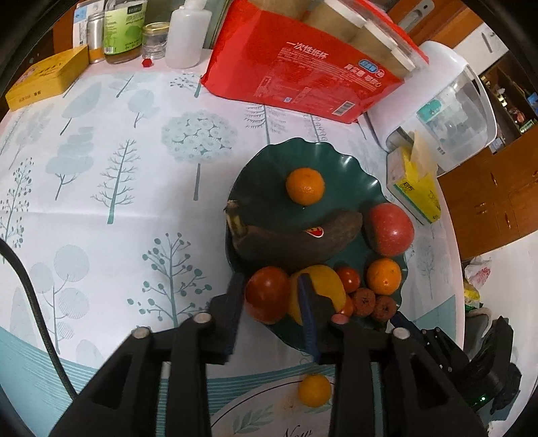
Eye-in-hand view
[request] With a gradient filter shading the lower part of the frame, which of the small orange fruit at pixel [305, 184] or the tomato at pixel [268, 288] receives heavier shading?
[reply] the tomato
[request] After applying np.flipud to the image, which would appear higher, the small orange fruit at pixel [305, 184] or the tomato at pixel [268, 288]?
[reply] the tomato
